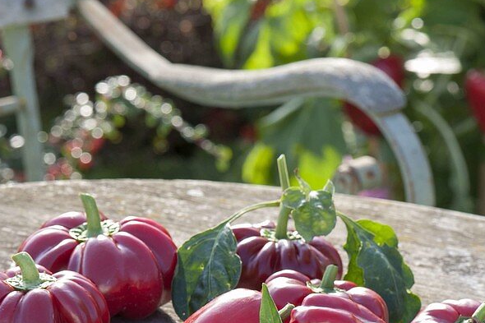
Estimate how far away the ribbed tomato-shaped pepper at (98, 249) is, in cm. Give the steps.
Endpoints: (48, 219), (168, 301)
Actual span ~ 8.0 cm
Span in the image = sqrt((168 - 48)**2 + (301 - 219)**2) = 145 px
Focal length ~ 1770 px
Depth = focal length * actual span / span in the image = 1770 * 8.0 / 145 = 97.7 cm
